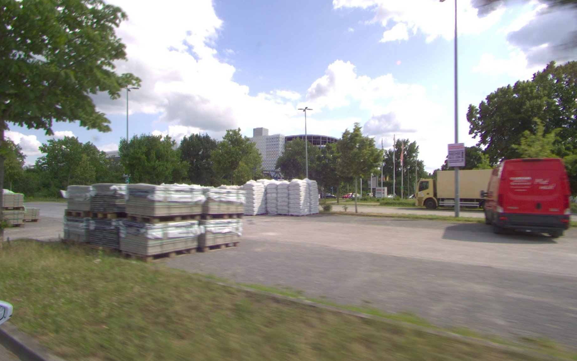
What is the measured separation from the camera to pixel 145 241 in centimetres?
572

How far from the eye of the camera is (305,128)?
42.5m

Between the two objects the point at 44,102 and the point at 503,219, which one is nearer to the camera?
the point at 44,102

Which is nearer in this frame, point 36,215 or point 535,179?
point 535,179

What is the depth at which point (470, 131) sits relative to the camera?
52103 mm

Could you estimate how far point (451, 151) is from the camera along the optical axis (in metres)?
17.1

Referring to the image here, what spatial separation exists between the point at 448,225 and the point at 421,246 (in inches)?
266

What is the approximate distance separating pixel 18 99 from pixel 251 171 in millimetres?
18727

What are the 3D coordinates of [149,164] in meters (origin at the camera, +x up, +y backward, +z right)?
(1.53, -31.09, -14.04)

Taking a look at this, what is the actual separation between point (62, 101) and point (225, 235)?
462 cm

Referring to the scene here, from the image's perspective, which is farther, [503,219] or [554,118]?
[554,118]

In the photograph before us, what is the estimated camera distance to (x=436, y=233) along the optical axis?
11.9 meters

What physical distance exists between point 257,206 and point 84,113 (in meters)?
13.0

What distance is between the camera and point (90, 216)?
6.88m

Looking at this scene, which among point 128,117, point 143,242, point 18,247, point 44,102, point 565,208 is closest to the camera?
point 143,242

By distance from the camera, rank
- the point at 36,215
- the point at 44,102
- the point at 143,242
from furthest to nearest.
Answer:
the point at 36,215 > the point at 44,102 > the point at 143,242

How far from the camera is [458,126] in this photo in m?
17.1

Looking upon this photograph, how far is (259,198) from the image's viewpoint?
63.3 ft

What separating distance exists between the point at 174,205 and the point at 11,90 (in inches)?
153

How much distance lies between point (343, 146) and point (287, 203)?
5080 mm

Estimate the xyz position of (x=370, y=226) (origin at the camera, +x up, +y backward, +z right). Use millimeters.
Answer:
(-1993, -14001, 3733)

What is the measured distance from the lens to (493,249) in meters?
8.62

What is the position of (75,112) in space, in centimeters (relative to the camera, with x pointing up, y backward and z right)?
(131, -619, -426)
